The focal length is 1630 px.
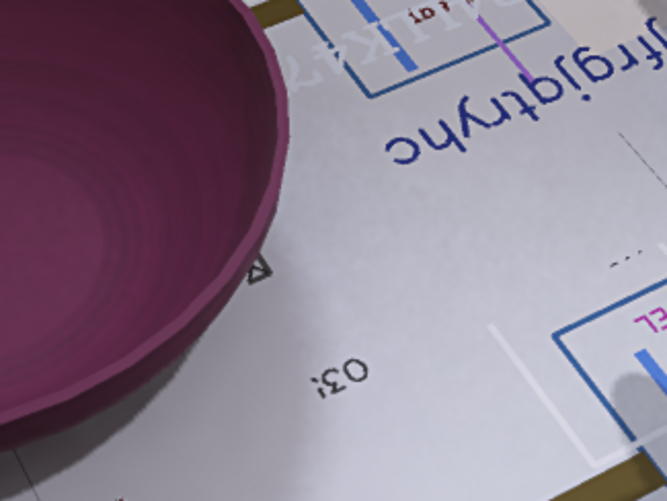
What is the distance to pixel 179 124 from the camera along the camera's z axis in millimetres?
465

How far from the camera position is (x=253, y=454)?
16.37 inches

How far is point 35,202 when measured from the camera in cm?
46.5

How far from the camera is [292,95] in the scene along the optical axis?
19.42 inches

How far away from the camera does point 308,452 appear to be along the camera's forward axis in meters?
0.416

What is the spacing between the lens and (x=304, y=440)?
0.418m

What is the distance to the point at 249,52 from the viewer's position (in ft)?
1.448

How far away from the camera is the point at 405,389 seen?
427 millimetres
